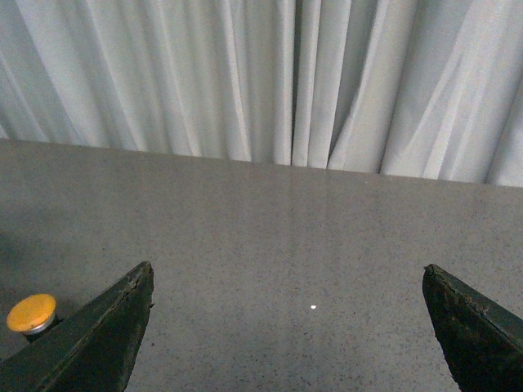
### Straight-line distance, gripper fingertips to the yellow button at (33, 310), in cm? Tell me briefly.
The gap between the jaw tips and the yellow button at (33, 310) is about 29.5 cm.

